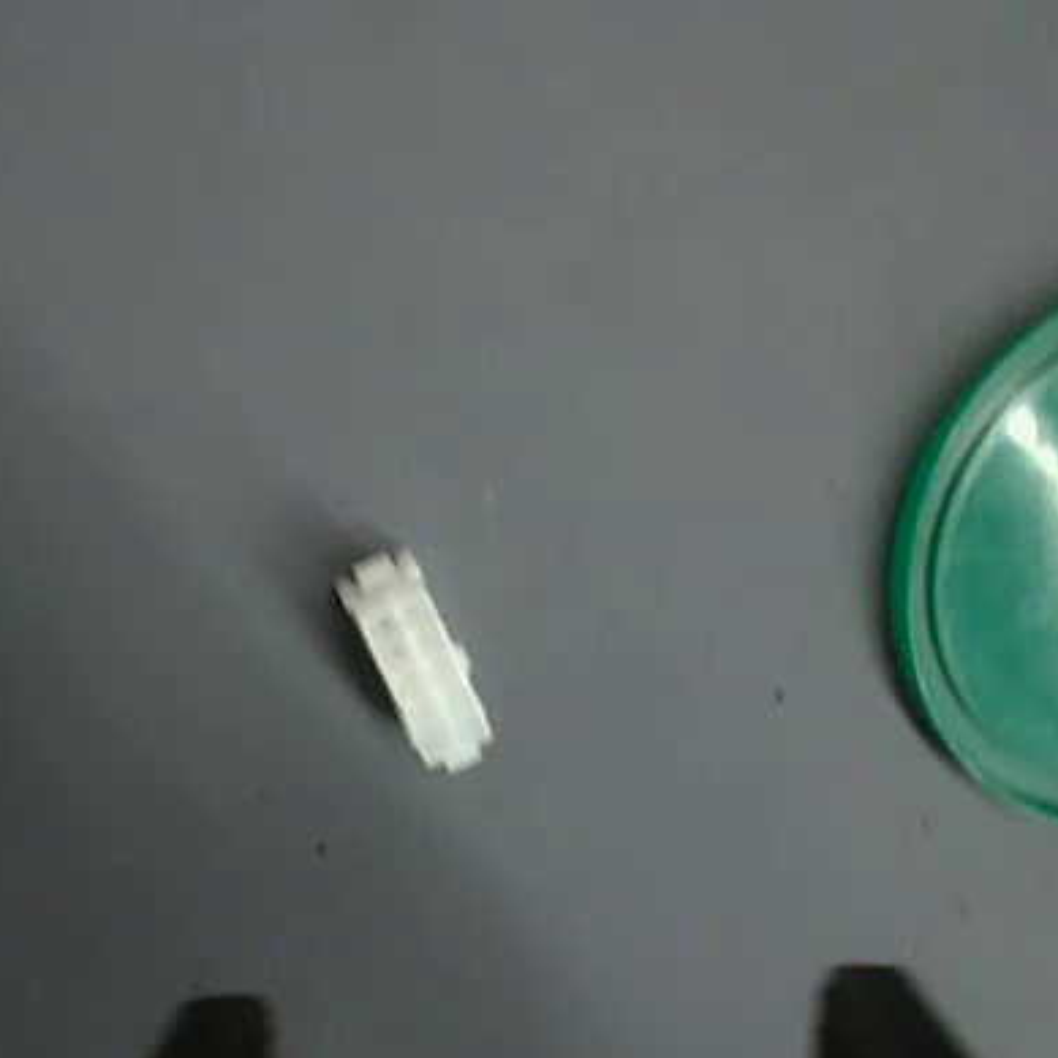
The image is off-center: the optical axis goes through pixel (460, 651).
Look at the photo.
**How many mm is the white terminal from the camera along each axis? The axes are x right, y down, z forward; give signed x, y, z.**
(-6, 1, 221)

